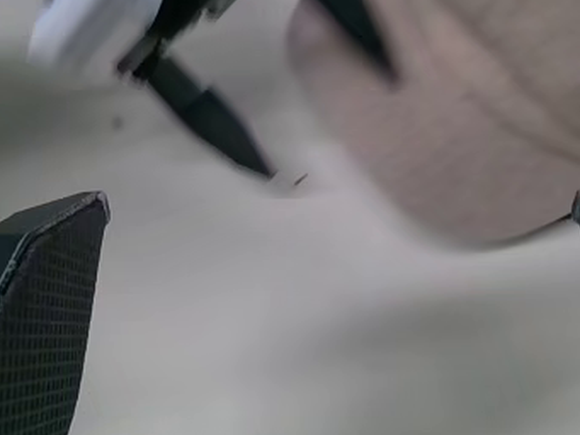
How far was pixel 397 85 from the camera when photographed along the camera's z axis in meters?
0.32

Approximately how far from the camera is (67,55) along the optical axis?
24.3 centimetres

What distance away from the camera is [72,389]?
0.08 meters

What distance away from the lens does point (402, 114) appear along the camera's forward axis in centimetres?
32.2

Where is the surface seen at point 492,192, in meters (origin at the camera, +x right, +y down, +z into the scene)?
(0.091, -0.012, 0.310)

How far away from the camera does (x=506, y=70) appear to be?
28.8 centimetres

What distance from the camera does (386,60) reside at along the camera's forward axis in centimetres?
31.3

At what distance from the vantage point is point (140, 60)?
291 mm

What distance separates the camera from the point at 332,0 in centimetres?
30.1

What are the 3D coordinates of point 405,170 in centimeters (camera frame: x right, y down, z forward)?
(5.5, -2.3, 32.4)

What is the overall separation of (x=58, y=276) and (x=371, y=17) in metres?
0.25

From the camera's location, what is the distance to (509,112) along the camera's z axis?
11.52 inches

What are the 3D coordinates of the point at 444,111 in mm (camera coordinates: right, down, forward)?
(70, -49, 309)
